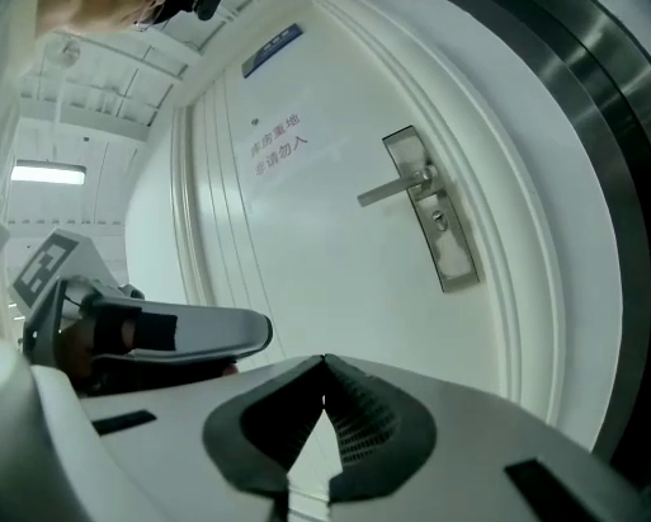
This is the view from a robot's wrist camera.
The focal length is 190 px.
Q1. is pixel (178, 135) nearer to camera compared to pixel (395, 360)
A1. nope

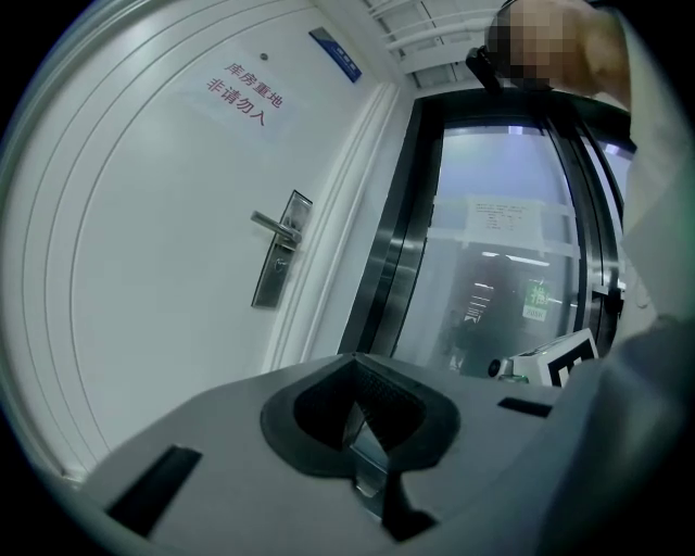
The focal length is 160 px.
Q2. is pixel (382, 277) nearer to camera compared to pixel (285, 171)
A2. nope

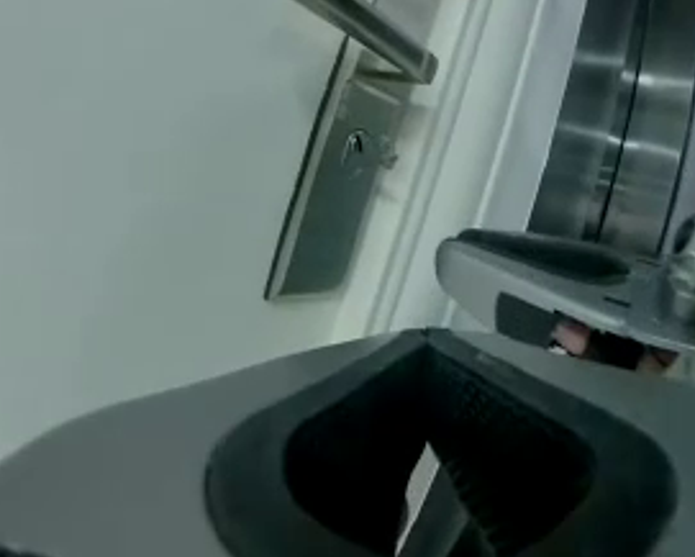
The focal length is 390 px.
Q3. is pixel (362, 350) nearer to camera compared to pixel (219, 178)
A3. yep

